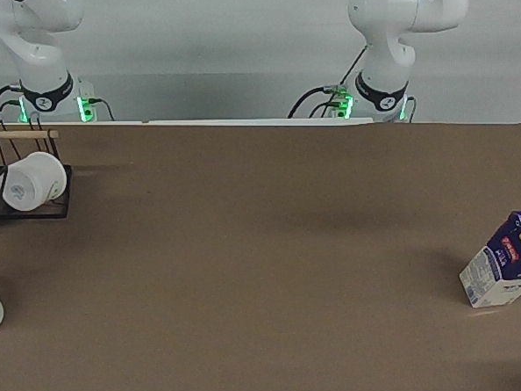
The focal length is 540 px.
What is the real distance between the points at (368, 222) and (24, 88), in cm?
84.1
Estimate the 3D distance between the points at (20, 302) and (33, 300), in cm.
2.3
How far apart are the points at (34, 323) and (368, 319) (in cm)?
59.4
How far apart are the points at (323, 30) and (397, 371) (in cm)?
123.8
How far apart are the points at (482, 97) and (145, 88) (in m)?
1.27
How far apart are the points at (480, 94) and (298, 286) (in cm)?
145.1
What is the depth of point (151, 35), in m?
1.76
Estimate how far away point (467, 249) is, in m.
1.05
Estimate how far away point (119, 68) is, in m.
1.86
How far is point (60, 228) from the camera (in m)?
1.07
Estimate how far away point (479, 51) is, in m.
1.86
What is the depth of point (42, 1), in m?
1.06
